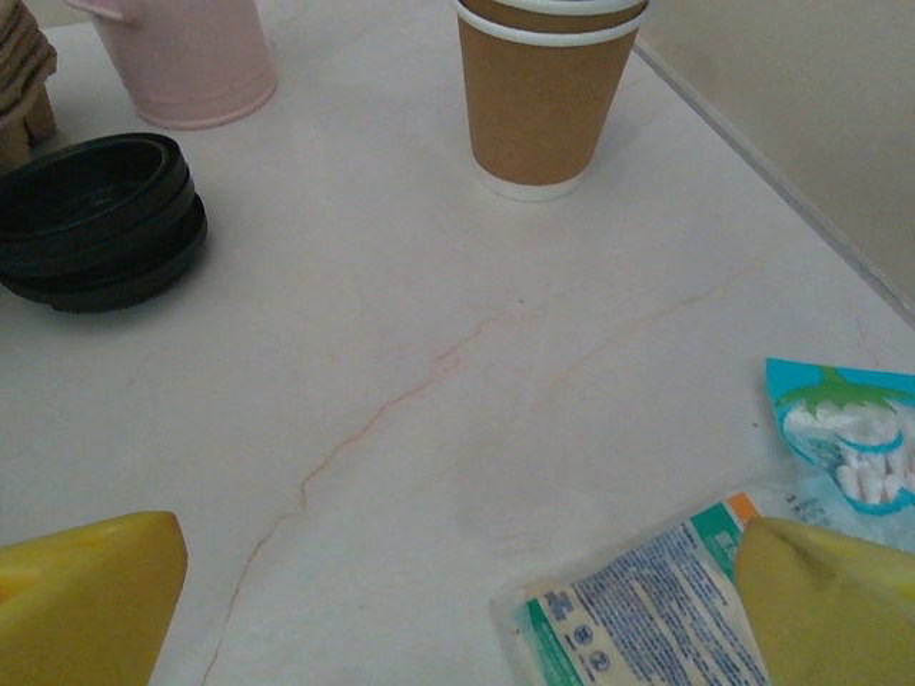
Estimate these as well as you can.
1. how far left-right is the pink cup at [192, 57] relative to the hand
I need it in cm.
Left by 15.0 centimeters
2. State the up/down offset of the pink cup at [192, 57] from the gripper's pointing line in the gripper frame. I need it in cm.
Up by 7.5 centimeters
3. how far do I still have to push forward to be even with the pink cup at [192, 57]
I need it in cm.
Around 27.6 centimeters
